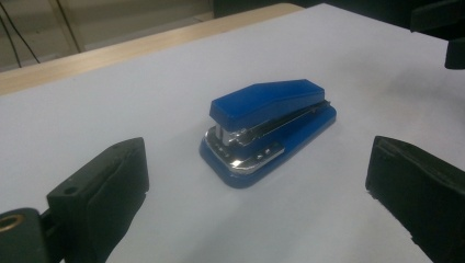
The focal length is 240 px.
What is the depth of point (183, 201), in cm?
16.7
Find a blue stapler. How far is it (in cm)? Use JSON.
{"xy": [270, 117], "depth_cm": 17.5}
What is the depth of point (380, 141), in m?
0.085
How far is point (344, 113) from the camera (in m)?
0.247
